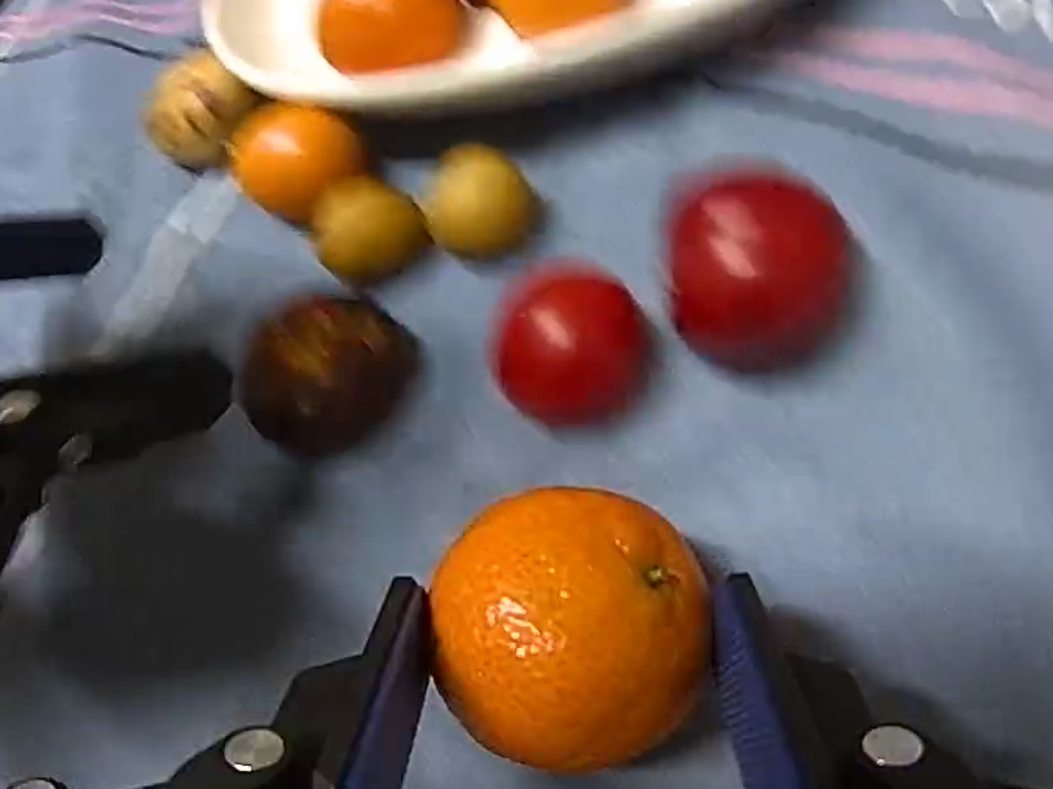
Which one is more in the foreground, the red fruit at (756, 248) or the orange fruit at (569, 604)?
the orange fruit
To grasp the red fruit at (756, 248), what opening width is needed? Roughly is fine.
3cm
